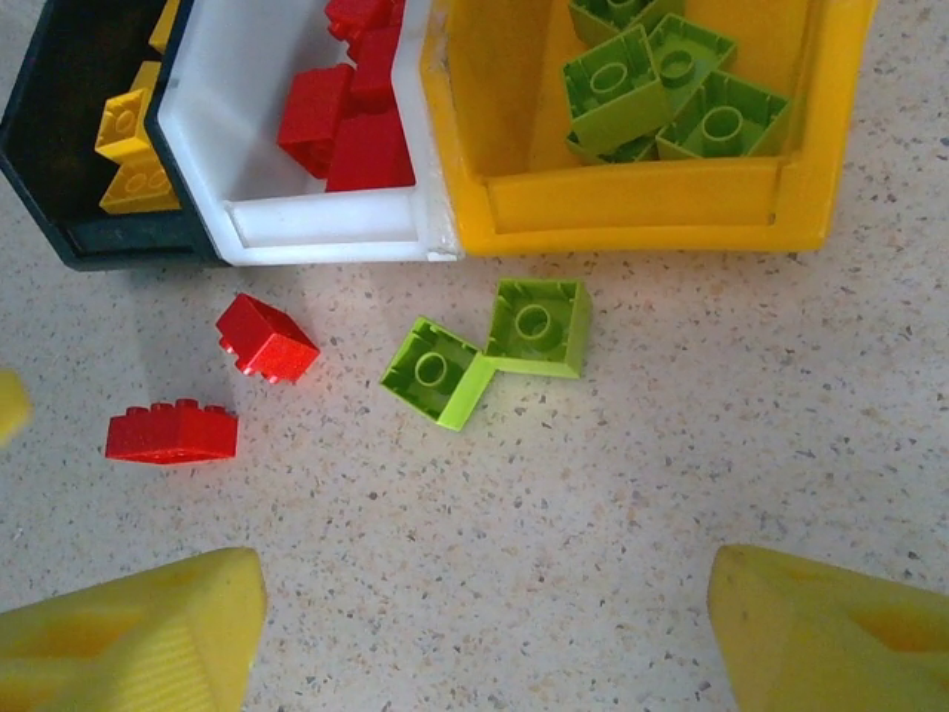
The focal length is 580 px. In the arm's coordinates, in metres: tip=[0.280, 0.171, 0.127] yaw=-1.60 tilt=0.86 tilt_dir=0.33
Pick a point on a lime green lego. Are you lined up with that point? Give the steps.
Lime green lego: pixel (539, 334)
Spot straight below the gripper: (617, 568)
Error right in the picture ≈ -0.016 m
Error up in the picture ≈ 0.078 m
Picture right, in the arm's axes = (cos(yaw), sin(yaw)) = (cos(-1.60), sin(-1.60)) = (-0.029, -1.000)
Picture up, in the arm's axes = (-sin(yaw), cos(yaw)) = (1.000, -0.029)
Move = error right · picture right + error up · picture up = -0.016 · (-0.029, -1.000) + 0.078 · (1.000, -0.029) = (0.078, 0.014) m
New position = tip + move = (0.280, 0.171) + (0.078, 0.014) = (0.358, 0.185) m
Length of the move = √(0.078² + 0.014²) = 0.079 m
Lined up (within 0.02 m)? 0.079 ≥ 0.02, so no
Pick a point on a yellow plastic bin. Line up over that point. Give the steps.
Yellow plastic bin: pixel (525, 196)
Spot straight below the gripper: (617, 568)
Error right in the picture ≈ -0.012 m
Error up in the picture ≈ 0.119 m
Picture right, in the arm's axes = (cos(yaw), sin(yaw)) = (cos(-1.60), sin(-1.60)) = (-0.029, -1.000)
Picture up, in the arm's axes = (-sin(yaw), cos(yaw)) = (1.000, -0.029)
Move = error right · picture right + error up · picture up = -0.012 · (-0.029, -1.000) + 0.119 · (1.000, -0.029) = (0.119, 0.009) m
New position = tip + move = (0.280, 0.171) + (0.119, 0.009) = (0.399, 0.180) m
Length of the move = √(0.119² + 0.009²) = 0.119 m
Lined up to begin with (within 0.02 m)? 0.119 ≥ 0.02, so no
